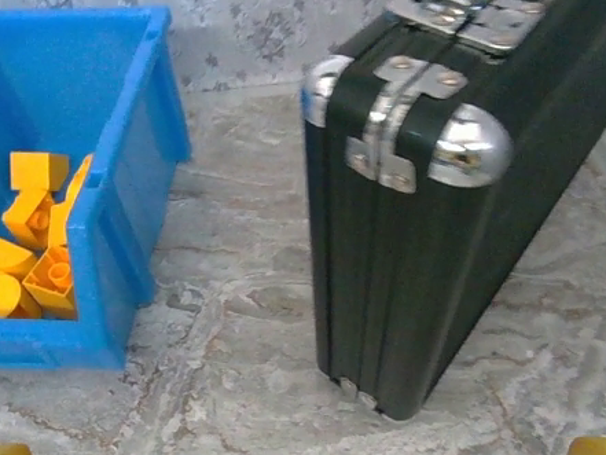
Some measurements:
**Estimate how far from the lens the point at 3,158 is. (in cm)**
The point at 3,158 sits about 41.7cm away.

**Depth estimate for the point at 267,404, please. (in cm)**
Roughly 31.2cm.

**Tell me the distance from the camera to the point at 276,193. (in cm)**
Roughly 42.1cm from the viewpoint.

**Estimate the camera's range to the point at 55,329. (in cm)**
Roughly 28.5cm.

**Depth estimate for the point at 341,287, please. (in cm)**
Roughly 22.1cm from the viewpoint.

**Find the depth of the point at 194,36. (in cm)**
Estimated at 49.5cm.

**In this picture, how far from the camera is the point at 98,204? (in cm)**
Depth: 27.3cm.

